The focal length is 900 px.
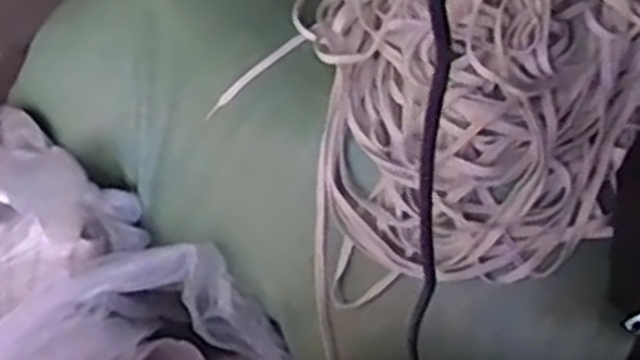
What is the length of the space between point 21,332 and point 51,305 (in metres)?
0.034

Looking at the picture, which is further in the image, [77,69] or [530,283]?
[77,69]

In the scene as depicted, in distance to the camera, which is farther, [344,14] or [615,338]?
[344,14]

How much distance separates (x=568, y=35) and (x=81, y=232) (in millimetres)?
456

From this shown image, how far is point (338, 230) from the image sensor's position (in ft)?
2.414

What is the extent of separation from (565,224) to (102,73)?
46.2 centimetres

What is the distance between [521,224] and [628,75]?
6.62 inches

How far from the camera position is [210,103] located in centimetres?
81.4

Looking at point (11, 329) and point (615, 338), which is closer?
point (615, 338)

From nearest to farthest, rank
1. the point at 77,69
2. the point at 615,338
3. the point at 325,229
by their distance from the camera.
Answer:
1. the point at 615,338
2. the point at 325,229
3. the point at 77,69

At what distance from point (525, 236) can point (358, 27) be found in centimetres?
21.9

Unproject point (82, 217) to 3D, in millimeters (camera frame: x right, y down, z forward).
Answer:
(-222, 35, 833)

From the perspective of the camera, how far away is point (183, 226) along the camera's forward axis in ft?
2.792

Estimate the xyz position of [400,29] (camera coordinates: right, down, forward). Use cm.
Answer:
(6.3, -12.0, 71.5)

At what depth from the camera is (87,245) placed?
793mm

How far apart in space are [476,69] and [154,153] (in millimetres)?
328

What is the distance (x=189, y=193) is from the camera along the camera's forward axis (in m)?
0.849

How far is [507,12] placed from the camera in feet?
2.298

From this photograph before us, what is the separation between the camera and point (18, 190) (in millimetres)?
729

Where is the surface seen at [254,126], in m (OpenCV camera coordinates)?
(-0.059, -0.049, 0.808)

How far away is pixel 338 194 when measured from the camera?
0.728 meters

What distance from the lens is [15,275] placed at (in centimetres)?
79.6

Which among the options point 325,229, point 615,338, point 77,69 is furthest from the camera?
point 77,69
